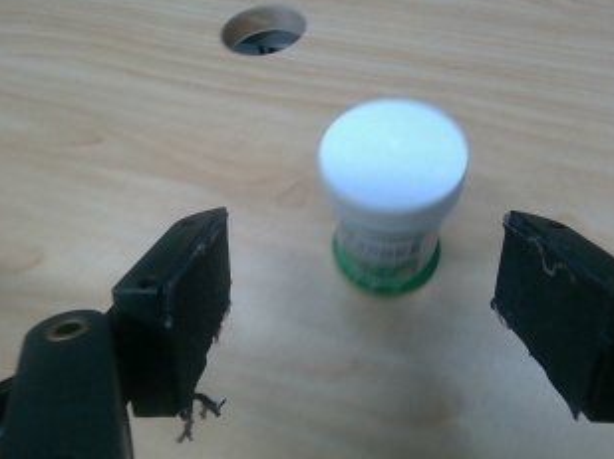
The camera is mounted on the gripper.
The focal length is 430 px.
In this picture, how far from the camera is the round white cap?
A) 5 inches
B) 3 inches
A) 5 inches
